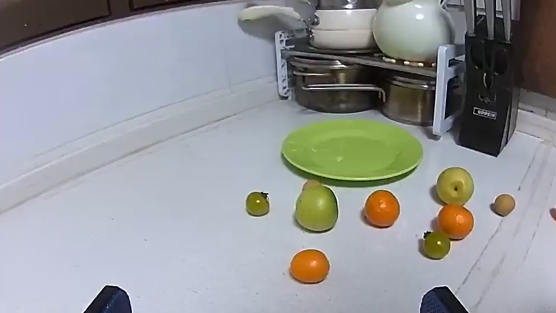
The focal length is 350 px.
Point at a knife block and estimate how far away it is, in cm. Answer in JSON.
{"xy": [490, 63], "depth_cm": 44.8}
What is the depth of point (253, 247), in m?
0.375
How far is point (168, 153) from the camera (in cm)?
61.5
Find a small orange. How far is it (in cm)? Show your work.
Position in the image: (382, 207)
Edges: (382, 190), (382, 227)
Apparent size = 227 - 190 = 37 px
True size ≈ 4.1 cm
Depth = focal length * true size / apparent size = 350 * 4.1 / 37 = 38.8 cm
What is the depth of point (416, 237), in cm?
36.7
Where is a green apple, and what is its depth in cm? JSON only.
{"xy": [455, 184], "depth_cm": 38.8}
